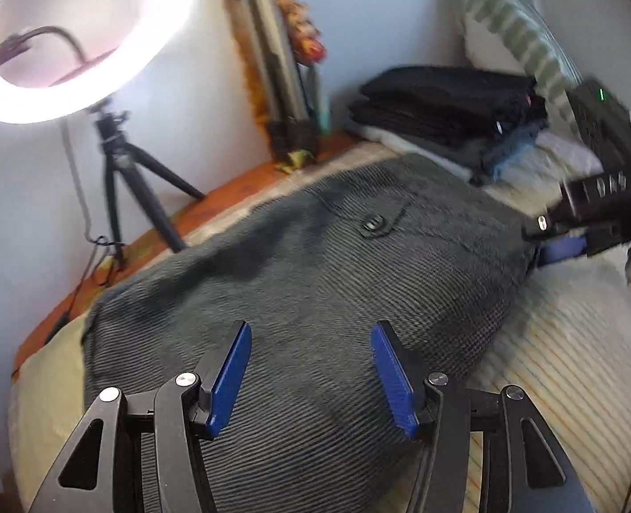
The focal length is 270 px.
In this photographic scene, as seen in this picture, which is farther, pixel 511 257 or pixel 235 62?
pixel 235 62

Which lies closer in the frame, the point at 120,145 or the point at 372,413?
the point at 372,413

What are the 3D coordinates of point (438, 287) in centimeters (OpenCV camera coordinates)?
(8.0, 2.0, 16.3)

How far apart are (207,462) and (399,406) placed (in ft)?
0.427

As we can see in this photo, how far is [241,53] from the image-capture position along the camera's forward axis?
272 millimetres

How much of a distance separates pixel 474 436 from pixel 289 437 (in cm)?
11.3

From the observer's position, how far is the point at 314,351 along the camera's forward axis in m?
0.162

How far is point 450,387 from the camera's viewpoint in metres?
0.069

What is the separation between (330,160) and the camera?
1.191ft

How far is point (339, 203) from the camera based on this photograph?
0.248 m

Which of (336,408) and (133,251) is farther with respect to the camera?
(133,251)

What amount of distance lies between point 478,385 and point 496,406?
10.2 cm

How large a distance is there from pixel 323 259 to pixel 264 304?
0.194 ft

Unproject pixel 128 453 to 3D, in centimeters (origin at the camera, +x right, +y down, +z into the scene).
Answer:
(-5.1, 5.4, 4.6)

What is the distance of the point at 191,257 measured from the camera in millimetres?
210

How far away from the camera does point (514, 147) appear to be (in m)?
0.251

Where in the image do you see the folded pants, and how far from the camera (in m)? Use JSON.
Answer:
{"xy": [298, 281], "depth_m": 0.208}

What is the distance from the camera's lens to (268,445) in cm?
11.9
